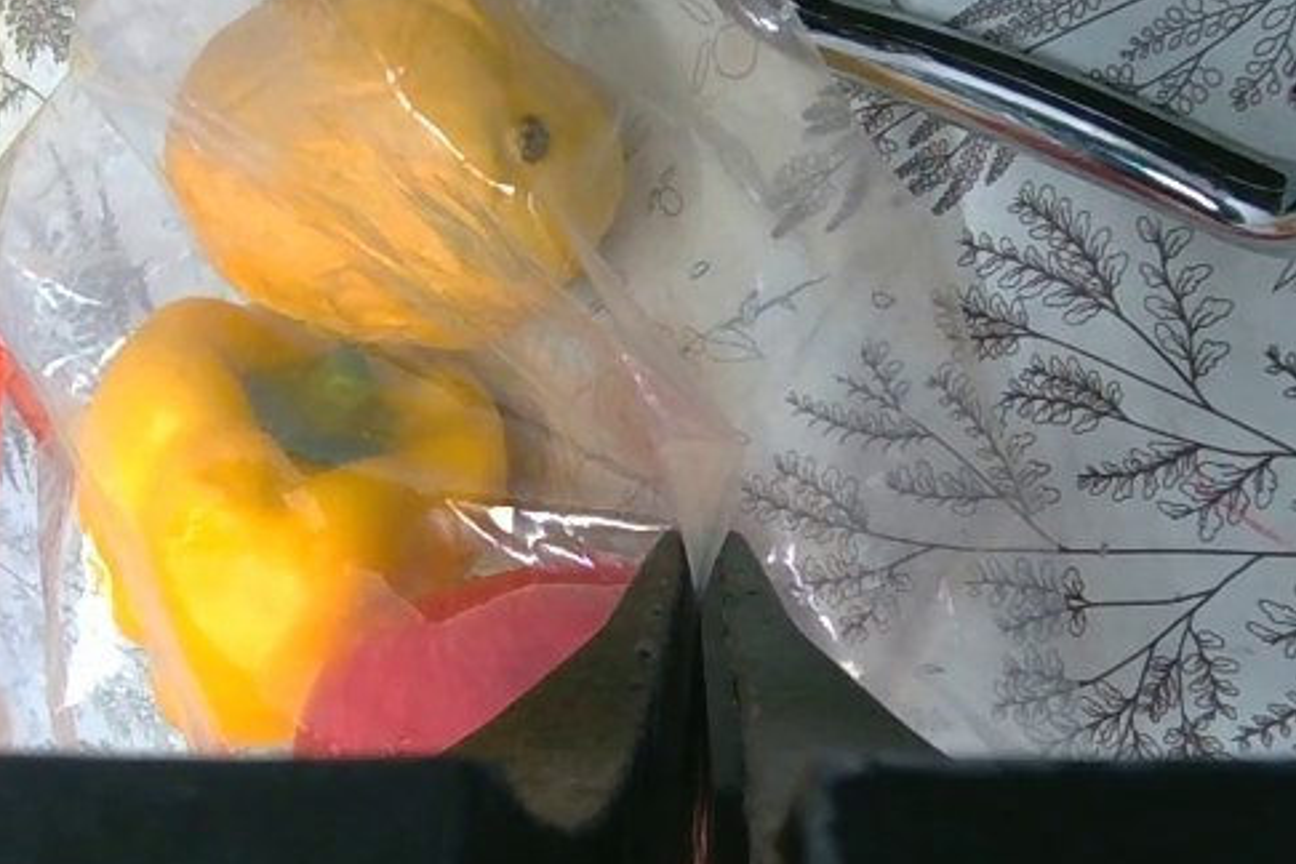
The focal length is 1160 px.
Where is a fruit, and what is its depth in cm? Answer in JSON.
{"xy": [396, 164], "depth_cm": 16.5}
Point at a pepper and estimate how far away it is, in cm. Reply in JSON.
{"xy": [286, 446], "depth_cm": 18.5}
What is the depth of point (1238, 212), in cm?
13.8
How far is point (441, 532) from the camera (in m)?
0.183
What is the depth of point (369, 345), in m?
0.183
